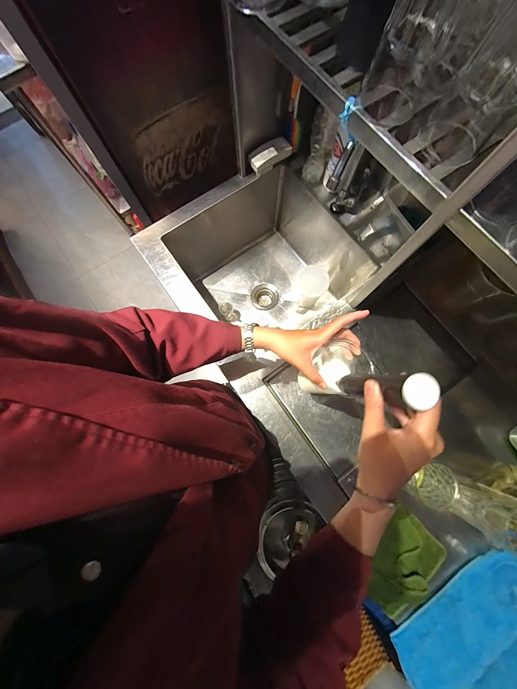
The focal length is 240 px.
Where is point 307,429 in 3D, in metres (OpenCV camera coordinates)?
(0.123, 0.214, 0.604)

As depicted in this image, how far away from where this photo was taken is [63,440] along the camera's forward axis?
16.1 centimetres

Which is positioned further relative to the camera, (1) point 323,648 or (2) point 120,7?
(2) point 120,7

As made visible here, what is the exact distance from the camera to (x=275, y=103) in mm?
613

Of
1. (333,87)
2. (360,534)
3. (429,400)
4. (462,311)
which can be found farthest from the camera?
(462,311)

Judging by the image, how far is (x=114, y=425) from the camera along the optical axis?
197 mm

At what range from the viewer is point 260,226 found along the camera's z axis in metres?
0.97

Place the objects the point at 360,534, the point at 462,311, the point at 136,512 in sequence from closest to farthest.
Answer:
the point at 136,512 < the point at 360,534 < the point at 462,311

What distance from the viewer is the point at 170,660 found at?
14.3 cm

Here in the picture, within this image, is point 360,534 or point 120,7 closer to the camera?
point 360,534

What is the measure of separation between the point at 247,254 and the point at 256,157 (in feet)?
1.20

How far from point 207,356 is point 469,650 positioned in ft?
2.58

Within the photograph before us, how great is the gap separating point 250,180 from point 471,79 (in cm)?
57.6

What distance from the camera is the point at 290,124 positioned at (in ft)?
2.21

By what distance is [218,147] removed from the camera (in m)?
0.74

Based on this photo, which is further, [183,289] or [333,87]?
[183,289]

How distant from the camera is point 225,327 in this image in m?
0.37

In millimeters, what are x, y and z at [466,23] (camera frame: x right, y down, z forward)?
(253, -392, 293)

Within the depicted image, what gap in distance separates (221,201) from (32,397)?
0.73 m

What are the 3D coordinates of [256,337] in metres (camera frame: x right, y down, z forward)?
(-0.003, -0.010, 0.371)

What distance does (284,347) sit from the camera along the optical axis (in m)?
0.37

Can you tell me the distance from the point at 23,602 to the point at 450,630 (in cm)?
76.3

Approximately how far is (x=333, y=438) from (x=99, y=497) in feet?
1.79
